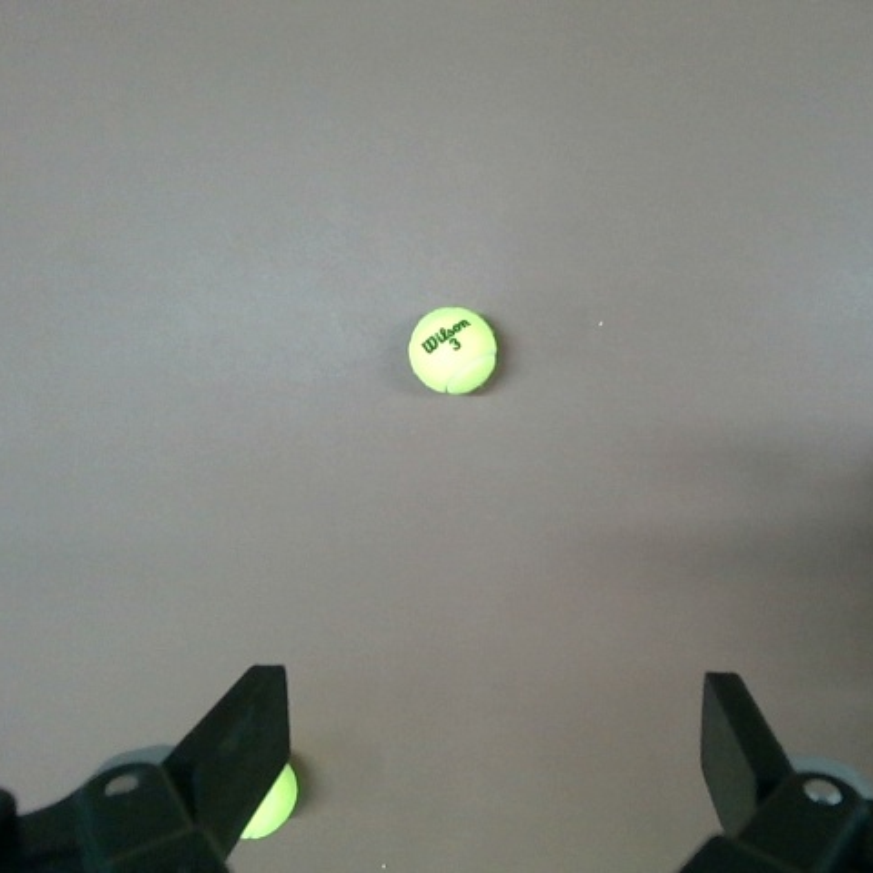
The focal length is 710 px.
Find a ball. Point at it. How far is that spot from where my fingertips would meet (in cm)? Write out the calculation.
Where the fingertips would meet: at (496, 710), depth ≈ 16.4 cm
Ball: at (451, 344), depth ≈ 53.5 cm
Ahead = object depth - fingertip depth = 53.5 - 16.4 = 37.1 cm
Right of the fingertips ≈ -5.7 cm
Down from the fingertips ≈ -13.8 cm
Distance = sqrt(ahead^2 + right^2 + down^2) = sqrt(37.1^2 + (-5.7)^2 + (-13.8)^2) = 40.0 cm
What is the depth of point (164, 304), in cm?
59.4
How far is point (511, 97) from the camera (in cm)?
57.1
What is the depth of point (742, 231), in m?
0.580
